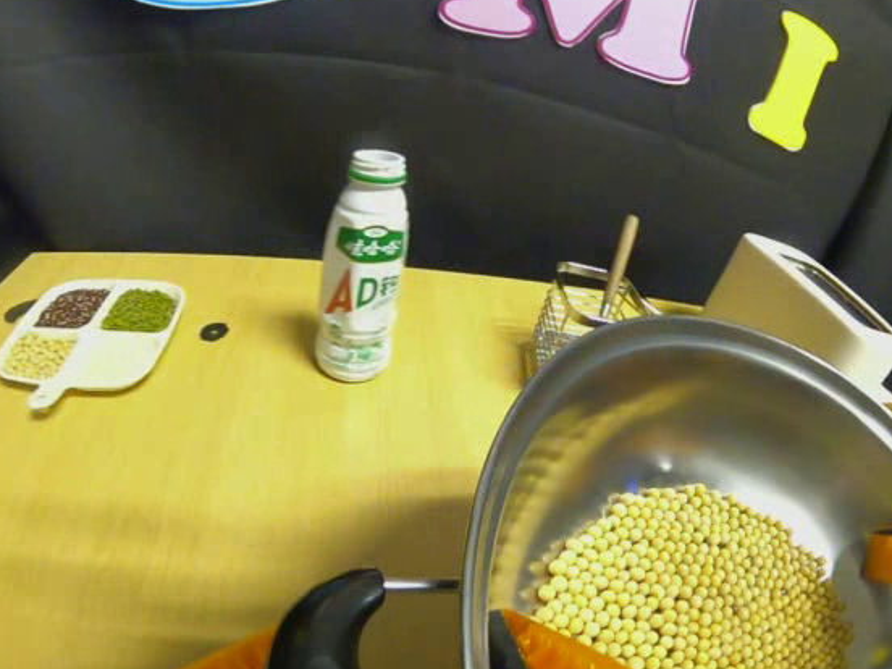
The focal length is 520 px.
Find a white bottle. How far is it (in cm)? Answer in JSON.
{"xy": [364, 262], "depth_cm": 35.7}
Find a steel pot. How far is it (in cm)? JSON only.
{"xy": [660, 425], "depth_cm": 22.3}
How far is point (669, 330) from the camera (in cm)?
20.4
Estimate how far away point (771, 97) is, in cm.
52.3
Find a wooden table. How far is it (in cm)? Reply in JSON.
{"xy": [92, 522], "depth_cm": 28.8}
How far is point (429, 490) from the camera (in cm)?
35.9
